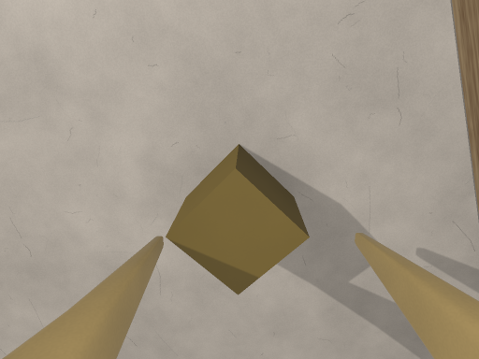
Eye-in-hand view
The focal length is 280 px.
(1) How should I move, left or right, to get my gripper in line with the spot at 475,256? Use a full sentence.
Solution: With respect to the fingers, the spot at 475,256 is located on the right.
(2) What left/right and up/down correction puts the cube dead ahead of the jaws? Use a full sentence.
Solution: To face the cube head-on, the hand should translate 0.010 meters left and 0.011 meters up.
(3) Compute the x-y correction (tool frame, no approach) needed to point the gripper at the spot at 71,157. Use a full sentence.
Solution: Aiming the tool tip at the spot at 71,157 without moving forward requires 0.116 meters left and 0.032 meters up.
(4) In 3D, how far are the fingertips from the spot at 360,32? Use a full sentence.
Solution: The distance from the fingertips to the spot at 360,32 is 0.122 meters.
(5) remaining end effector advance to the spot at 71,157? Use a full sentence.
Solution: The fingertips would come level with the spot at 71,157 after a forward move of 0.049 meters.
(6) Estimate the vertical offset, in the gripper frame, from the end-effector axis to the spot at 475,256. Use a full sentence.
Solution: The up/down offset of the spot at 475,256 from the tool axis, in the gripper frame, is 0.037 meters down.
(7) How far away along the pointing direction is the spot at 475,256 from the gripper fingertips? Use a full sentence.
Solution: Along the gripper's pointing direction, the spot at 475,256 lies ahead of the fingertips by 0.044 meters.
